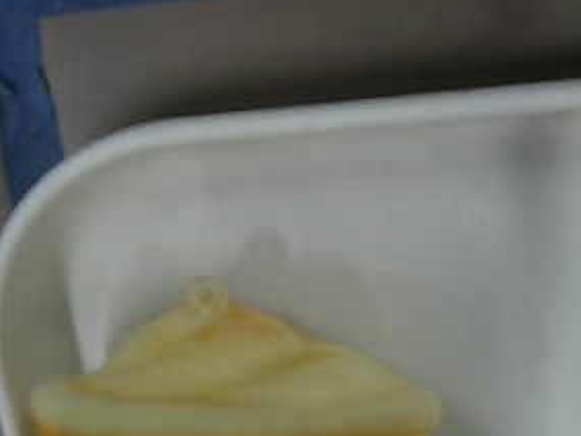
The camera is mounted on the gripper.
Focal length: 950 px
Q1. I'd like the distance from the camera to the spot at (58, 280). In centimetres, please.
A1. 14.7 centimetres

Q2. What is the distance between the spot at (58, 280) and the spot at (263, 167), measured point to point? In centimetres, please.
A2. 3.7 centimetres

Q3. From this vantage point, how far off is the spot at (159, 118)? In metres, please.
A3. 0.145 metres

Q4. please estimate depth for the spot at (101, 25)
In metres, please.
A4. 0.141 metres

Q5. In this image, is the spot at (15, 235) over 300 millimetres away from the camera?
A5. Nope

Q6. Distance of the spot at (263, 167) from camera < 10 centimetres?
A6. Nope

